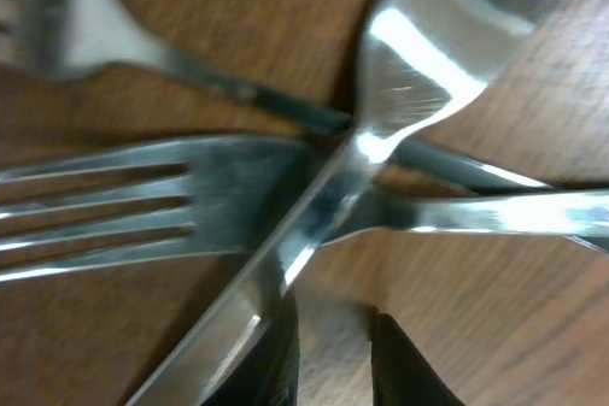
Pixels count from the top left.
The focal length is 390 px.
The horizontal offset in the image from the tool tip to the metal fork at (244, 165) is 1.8 cm to the left.
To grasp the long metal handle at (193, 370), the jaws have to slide left.
